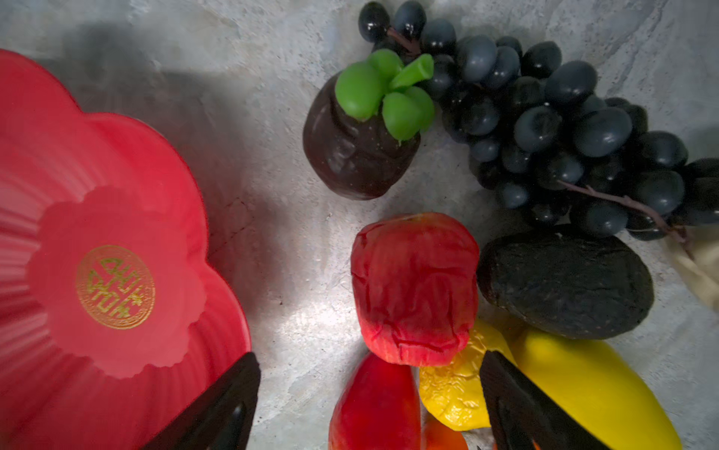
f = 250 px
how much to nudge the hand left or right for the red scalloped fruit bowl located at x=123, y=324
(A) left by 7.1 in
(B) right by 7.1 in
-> A
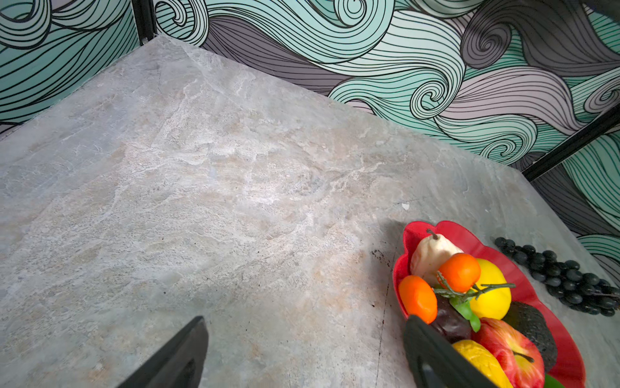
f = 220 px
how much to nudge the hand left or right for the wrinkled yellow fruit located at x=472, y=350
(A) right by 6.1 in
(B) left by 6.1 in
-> A
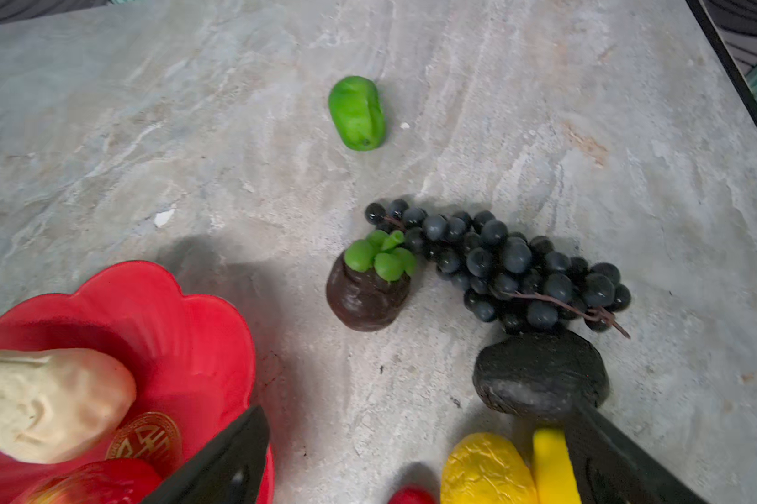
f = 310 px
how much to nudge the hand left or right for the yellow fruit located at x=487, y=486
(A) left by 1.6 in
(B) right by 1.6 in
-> B
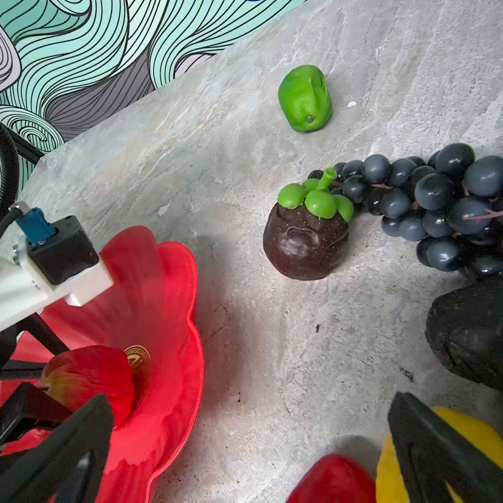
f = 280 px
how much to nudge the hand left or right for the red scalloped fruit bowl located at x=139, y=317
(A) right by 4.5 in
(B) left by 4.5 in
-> B
